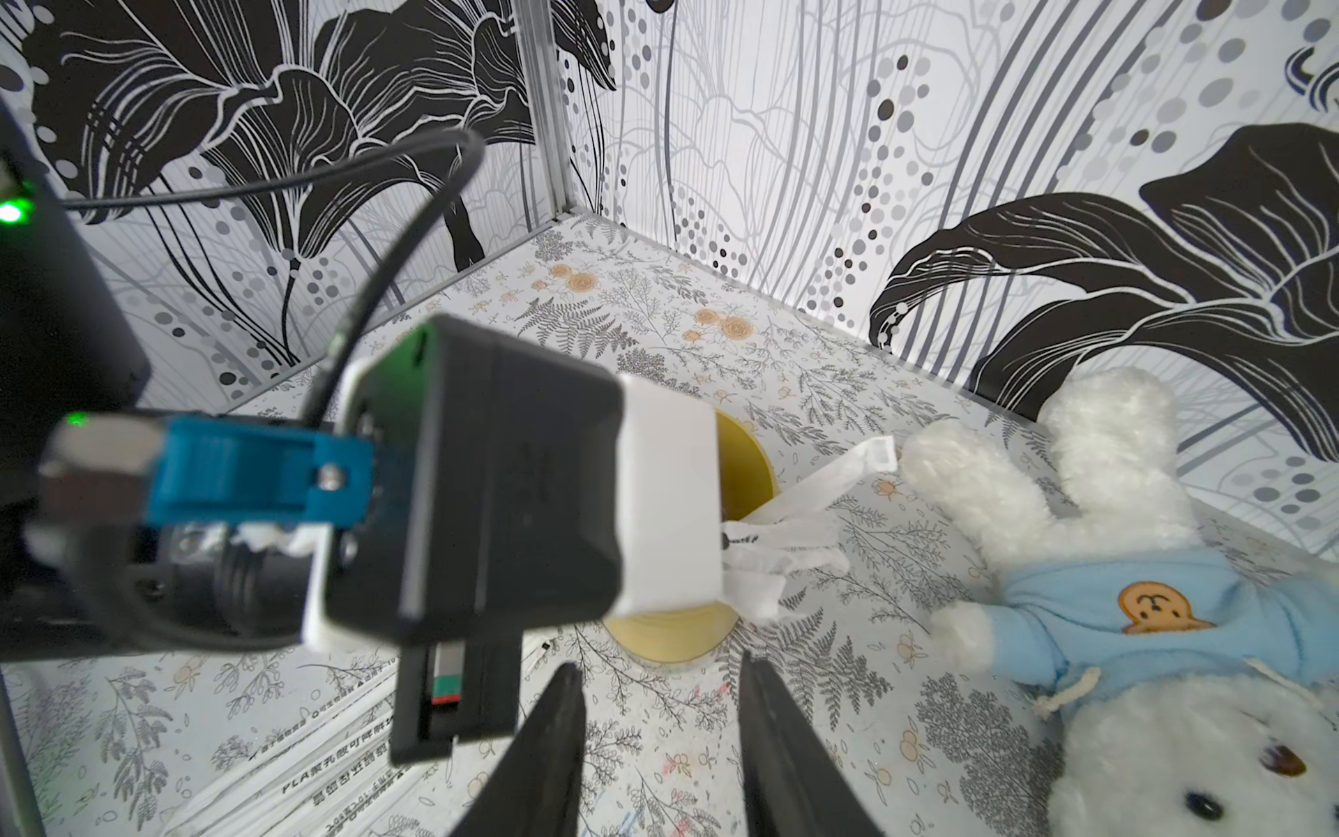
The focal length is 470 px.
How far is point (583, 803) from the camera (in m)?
0.29
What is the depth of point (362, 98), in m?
0.52
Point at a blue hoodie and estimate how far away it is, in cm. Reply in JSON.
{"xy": [1155, 614], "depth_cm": 27.3}
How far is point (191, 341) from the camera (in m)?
0.51
